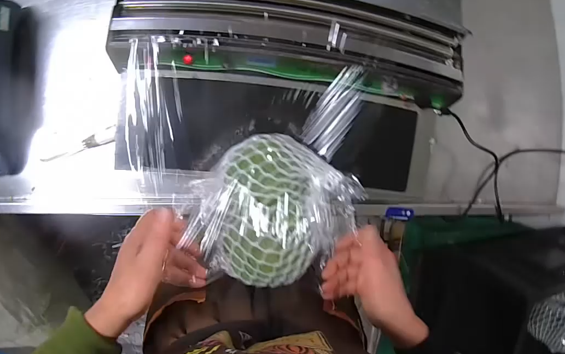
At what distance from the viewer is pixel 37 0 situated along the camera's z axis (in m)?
0.474

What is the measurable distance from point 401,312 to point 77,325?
13.39 inches

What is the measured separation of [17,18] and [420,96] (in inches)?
29.24

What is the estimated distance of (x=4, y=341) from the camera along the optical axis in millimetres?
588

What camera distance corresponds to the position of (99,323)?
0.894 ft

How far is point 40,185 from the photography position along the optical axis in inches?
20.17

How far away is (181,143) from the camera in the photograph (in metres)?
0.602

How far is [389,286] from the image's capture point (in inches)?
13.26

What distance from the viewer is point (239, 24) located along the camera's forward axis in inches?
14.82

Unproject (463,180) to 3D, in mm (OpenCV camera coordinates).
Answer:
(390, -1, 648)

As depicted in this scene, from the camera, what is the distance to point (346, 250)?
1.331 ft

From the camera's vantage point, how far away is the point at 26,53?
486 millimetres

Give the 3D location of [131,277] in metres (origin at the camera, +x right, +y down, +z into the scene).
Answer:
(-0.145, 0.094, 0.288)

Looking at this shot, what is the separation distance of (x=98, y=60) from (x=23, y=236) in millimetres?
636

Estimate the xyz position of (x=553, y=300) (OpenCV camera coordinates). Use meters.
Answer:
(0.630, 0.256, 0.539)
